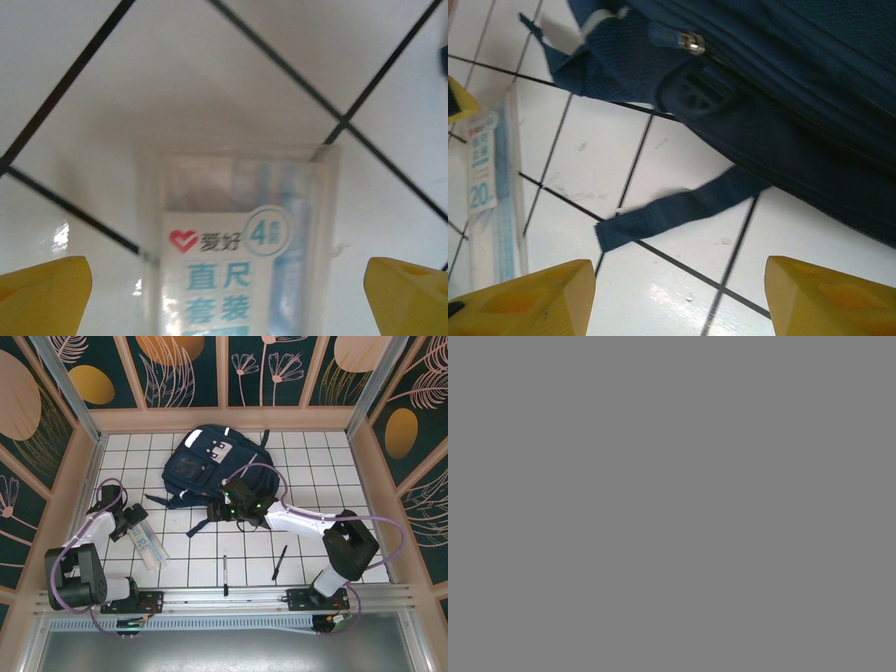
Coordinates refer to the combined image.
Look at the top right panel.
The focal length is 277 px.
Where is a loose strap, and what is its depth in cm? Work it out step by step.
Pixel: (672, 210)
Endpoints: (675, 193), (688, 222)
Span in the image = sqrt((688 - 675)^2 + (222 - 193)^2) = 32 px
Real span ≈ 2.3 cm
Distance = focal length * real span / span in the image = 277 * 2.3 / 32 = 19.9 cm
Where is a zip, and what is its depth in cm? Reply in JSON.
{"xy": [691, 43], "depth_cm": 14.5}
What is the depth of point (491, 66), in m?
0.346
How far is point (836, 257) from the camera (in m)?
0.157
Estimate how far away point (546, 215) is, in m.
0.267
